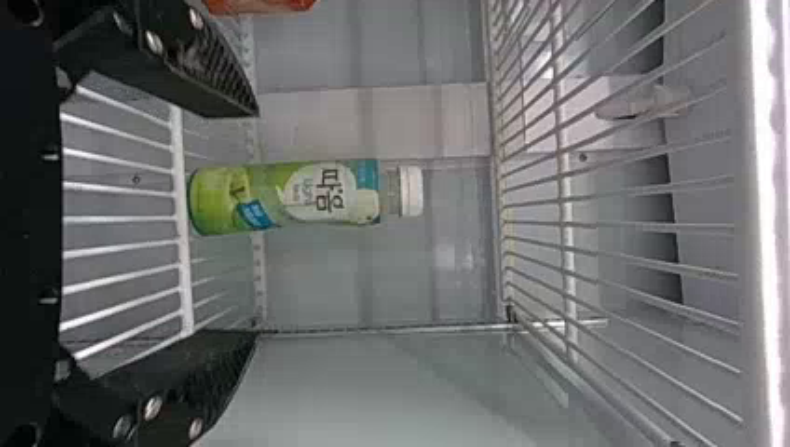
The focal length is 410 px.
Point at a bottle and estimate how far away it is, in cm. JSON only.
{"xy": [254, 198], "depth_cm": 29.9}
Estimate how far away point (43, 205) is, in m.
0.082
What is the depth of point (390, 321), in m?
0.480
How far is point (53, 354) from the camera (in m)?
0.082
